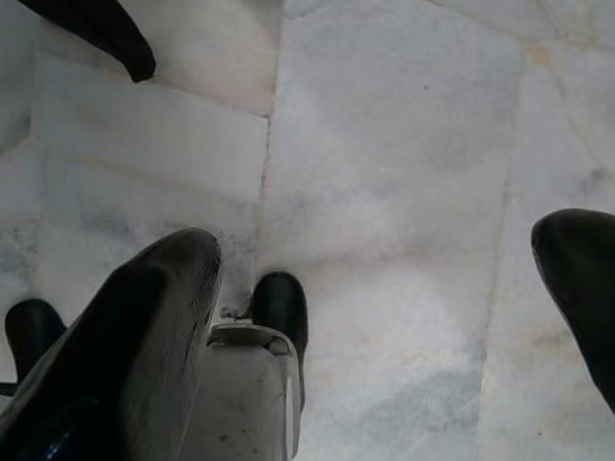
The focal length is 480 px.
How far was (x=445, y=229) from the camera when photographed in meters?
0.64

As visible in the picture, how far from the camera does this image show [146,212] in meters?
0.62

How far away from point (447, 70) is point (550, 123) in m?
0.16

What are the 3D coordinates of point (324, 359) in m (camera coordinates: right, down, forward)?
(0.023, 0.172, 0.651)

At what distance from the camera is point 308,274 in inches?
24.96

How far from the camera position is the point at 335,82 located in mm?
614

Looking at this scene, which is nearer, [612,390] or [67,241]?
[612,390]

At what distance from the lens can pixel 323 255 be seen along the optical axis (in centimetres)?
63.3

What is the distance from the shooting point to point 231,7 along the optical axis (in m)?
0.60

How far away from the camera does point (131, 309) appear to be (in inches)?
2.62

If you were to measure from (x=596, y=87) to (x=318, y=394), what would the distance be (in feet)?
1.83

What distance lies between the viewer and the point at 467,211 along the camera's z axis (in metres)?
0.64

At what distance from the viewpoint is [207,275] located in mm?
91

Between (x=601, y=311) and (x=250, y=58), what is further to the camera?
(x=250, y=58)

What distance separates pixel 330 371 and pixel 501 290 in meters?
0.26

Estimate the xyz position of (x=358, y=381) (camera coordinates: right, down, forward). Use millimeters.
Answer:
(68, 204, 660)

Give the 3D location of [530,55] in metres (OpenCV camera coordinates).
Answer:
(0.296, -0.232, 0.622)

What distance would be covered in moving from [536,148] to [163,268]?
26.08 inches

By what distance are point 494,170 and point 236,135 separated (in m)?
0.34

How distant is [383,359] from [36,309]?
1.507ft
